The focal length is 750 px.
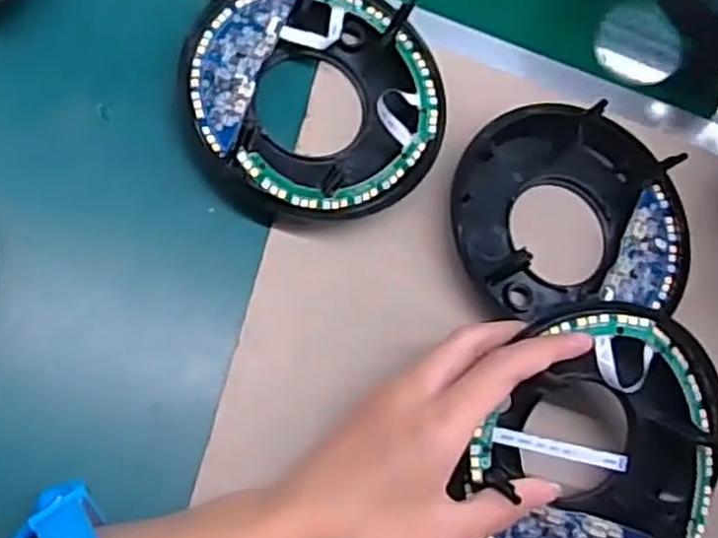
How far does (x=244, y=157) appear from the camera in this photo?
326mm

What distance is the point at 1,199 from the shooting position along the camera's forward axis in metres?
0.323

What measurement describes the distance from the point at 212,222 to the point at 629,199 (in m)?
0.221

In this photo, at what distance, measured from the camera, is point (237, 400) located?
13.03 inches

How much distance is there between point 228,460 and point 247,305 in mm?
71

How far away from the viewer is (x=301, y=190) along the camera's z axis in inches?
13.59

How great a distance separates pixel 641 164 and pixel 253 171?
0.219 meters

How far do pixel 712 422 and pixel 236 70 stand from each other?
0.902 feet

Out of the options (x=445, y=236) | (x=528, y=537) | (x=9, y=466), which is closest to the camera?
(x=9, y=466)

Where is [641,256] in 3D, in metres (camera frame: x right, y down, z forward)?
(0.143, -0.006, 0.402)

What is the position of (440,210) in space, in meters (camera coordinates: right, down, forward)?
(0.038, -0.029, 0.375)

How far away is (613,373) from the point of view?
1.068 ft

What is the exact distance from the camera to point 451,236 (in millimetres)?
373

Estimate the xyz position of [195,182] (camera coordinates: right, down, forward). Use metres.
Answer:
(-0.079, -0.041, 0.353)

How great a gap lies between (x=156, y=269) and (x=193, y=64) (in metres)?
0.100

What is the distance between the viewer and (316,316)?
35.1cm

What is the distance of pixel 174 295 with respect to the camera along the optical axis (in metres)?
0.338

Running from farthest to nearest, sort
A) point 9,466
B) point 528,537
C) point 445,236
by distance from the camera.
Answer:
point 445,236 > point 528,537 > point 9,466

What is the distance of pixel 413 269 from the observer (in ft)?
1.201

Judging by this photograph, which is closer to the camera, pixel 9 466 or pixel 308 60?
pixel 9 466

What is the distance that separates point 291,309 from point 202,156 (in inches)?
3.35

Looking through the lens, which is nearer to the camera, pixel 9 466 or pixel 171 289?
pixel 9 466

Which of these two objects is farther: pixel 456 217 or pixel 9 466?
pixel 456 217
